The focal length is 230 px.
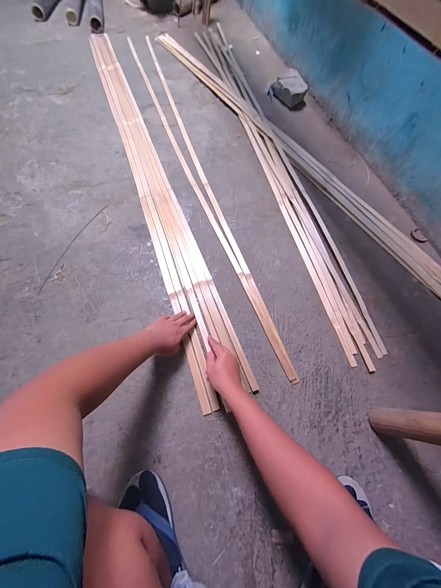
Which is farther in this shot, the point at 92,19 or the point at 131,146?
the point at 92,19

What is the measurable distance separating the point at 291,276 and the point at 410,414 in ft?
1.493

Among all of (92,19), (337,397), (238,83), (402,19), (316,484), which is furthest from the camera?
(92,19)

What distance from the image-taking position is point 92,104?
1063mm

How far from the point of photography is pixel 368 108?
871 mm

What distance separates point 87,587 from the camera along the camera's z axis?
159 mm

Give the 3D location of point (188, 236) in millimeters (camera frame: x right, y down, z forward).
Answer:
(-113, -203, 805)

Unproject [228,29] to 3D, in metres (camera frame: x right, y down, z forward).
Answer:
(0.048, -1.605, 1.379)

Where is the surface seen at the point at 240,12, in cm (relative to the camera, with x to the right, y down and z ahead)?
(12.2, -173.6, 140.3)

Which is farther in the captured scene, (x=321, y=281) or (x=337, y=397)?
(x=321, y=281)

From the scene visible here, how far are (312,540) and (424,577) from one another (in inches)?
5.45

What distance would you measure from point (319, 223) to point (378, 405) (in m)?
0.595

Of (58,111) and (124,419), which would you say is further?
(58,111)

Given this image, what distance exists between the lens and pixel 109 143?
0.965m

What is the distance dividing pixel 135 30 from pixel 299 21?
3.027ft

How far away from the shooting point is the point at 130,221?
81.8cm

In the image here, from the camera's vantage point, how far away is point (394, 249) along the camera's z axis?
791mm

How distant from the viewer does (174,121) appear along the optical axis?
1025mm

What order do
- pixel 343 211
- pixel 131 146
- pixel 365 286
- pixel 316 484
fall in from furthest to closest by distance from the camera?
pixel 131 146
pixel 343 211
pixel 365 286
pixel 316 484

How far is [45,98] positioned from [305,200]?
1279mm

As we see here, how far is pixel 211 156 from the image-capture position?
961mm

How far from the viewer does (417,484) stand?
0.557m

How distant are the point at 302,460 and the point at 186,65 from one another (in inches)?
67.23
